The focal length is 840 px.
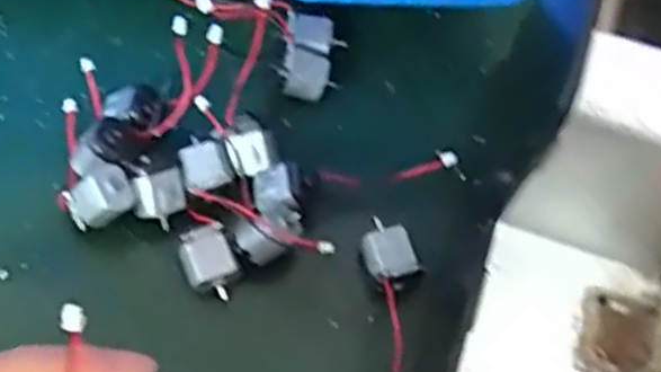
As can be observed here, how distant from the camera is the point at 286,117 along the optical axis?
35.7cm

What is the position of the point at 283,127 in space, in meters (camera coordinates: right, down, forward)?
(-0.020, -0.025, 0.358)

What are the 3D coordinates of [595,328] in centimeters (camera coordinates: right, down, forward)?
(7.4, 4.0, 24.0)

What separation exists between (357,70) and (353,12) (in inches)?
0.96

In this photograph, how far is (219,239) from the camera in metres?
0.308

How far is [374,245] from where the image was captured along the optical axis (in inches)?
12.40

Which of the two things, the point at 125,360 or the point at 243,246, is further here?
the point at 243,246

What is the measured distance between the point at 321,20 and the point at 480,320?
17.3 cm

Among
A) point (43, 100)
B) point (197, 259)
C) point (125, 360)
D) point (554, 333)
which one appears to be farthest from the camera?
point (43, 100)

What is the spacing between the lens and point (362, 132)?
1.181ft

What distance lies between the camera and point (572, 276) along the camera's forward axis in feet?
0.807

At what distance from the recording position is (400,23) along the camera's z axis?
35.8 centimetres

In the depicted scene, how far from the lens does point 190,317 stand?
342mm

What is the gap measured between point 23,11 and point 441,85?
181mm

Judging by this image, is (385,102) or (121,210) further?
(385,102)

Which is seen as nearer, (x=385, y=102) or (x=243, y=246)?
(x=243, y=246)

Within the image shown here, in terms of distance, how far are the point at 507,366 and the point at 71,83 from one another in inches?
8.27

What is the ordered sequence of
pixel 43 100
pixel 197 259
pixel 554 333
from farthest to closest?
pixel 43 100, pixel 197 259, pixel 554 333

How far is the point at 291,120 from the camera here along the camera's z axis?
35.8 centimetres

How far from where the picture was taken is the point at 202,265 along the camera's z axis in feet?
0.996

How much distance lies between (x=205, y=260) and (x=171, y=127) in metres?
0.057

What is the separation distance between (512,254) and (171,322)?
15.5 centimetres

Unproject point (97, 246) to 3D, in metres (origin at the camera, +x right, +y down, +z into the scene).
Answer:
(-0.089, 0.023, 0.317)
